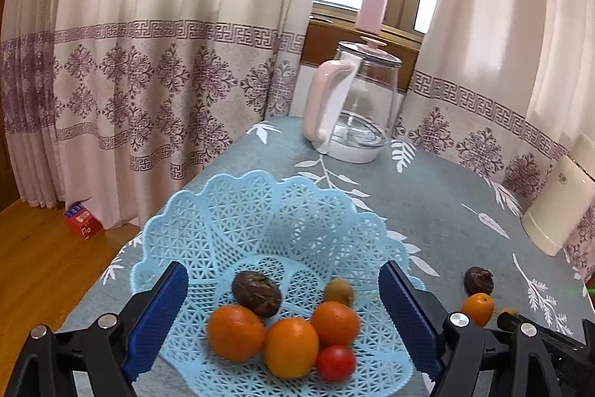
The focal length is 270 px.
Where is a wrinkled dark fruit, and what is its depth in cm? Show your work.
Position in the image: (255, 292)
Edge pixels: (234, 278), (279, 307)
Span in the image = sqrt((279 - 234)**2 + (307 - 278)**2) = 54 px
Actual span ~ 3.8 cm
Depth = focal length * actual span / span in the image = 270 * 3.8 / 54 = 19.0 cm
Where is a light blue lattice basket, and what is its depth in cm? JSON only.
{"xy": [292, 230], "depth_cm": 26.2}
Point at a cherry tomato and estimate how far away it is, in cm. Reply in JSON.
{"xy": [336, 362], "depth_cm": 14.8}
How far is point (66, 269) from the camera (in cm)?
86.4
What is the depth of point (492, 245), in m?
0.321
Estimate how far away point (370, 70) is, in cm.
37.2
